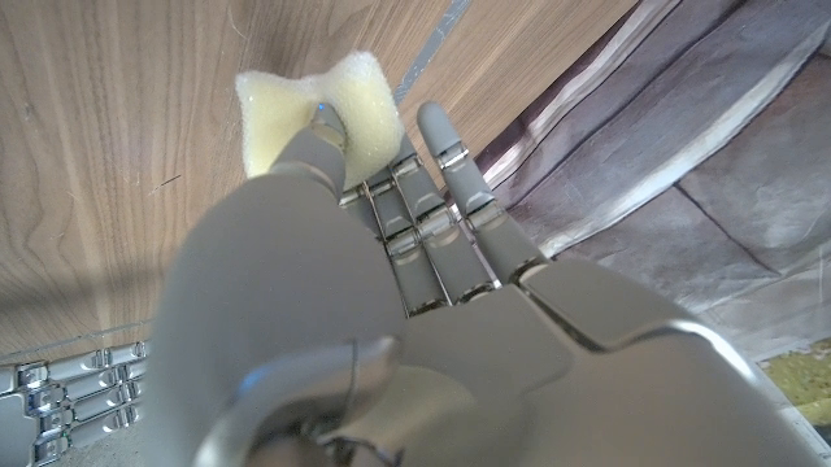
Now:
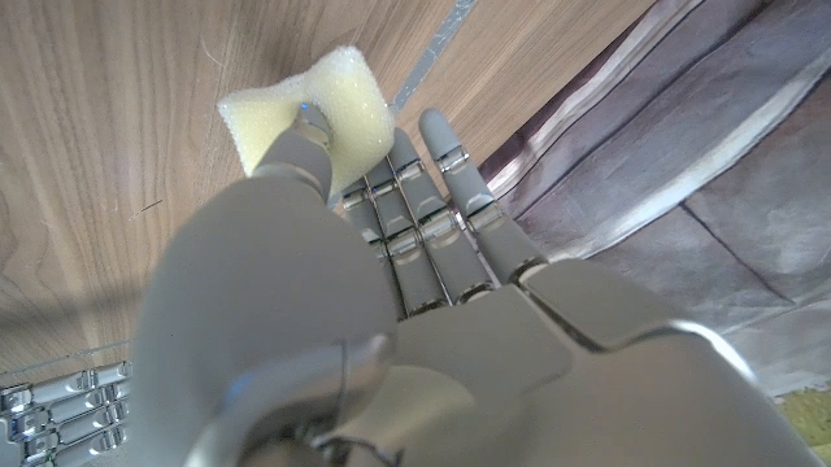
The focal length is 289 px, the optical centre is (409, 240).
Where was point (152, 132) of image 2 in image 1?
[177, 105]
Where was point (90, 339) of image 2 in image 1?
[102, 319]
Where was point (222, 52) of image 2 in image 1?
[247, 25]
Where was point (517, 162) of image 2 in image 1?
[517, 148]
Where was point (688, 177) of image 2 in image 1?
[682, 158]
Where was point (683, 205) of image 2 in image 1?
[677, 185]
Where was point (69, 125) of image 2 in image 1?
[102, 94]
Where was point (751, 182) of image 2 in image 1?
[741, 161]
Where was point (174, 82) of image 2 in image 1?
[201, 54]
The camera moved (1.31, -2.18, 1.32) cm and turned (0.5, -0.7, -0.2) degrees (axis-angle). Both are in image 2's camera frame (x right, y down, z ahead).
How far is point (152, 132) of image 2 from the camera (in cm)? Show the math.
In image 1: (177, 105)
Lens distortion: small, but non-square pixels can throw off triangulation
Depth by eye ≈ 21.1 cm
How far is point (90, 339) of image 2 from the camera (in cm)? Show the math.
In image 1: (102, 319)
Lens distortion: small, but non-square pixels can throw off triangulation
Depth by eye ≈ 42.4 cm
